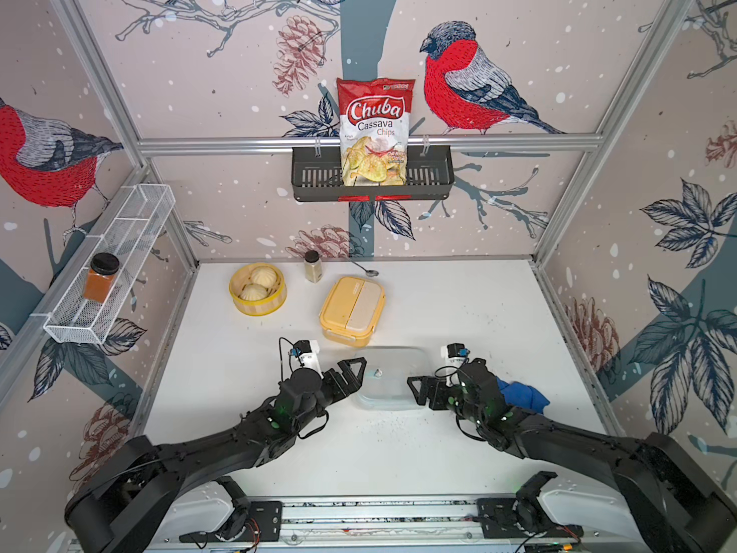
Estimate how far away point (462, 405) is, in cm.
73.8
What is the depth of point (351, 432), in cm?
87.5
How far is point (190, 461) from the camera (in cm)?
48.0
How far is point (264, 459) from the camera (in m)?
0.609
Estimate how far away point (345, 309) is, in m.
0.997
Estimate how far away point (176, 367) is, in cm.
98.0
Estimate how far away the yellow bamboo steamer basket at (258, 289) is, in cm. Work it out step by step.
Real size ≈ 17.2 cm
Edges: (258, 262), (258, 316)
Size in pixels = 316 - 262 = 54 px
Focal length ≈ 360 px
Distance from the camera = focal length * real size / size in pixels = 360 * 17.2 / 54 = 114.7 cm
